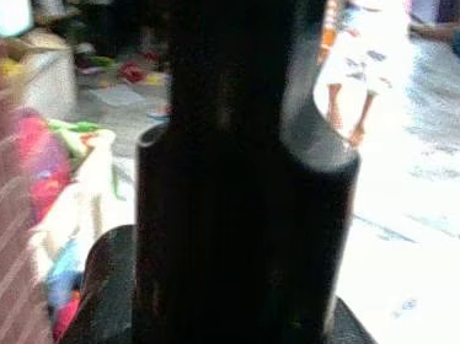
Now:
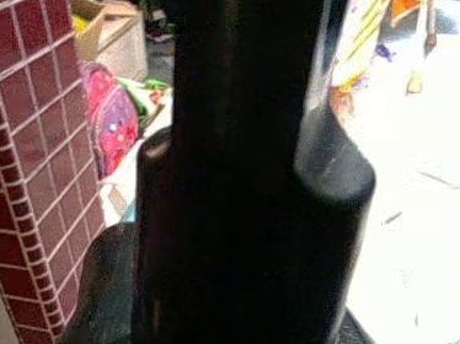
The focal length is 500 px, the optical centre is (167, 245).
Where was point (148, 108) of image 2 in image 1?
[79, 150]
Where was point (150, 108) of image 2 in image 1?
[81, 150]
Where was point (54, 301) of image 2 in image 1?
out of view
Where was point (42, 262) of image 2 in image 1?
out of view
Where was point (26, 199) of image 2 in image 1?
out of view
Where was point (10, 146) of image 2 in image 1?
out of view
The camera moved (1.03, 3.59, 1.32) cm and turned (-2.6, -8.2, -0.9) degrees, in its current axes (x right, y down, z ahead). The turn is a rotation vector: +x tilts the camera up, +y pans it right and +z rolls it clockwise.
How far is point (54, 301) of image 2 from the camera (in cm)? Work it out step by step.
In image 1: out of view, so can't triangulate
Depth ≈ 57.0 cm
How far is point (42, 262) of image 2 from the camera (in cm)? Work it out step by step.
In image 1: out of view, so can't triangulate
Depth ≈ 53.2 cm
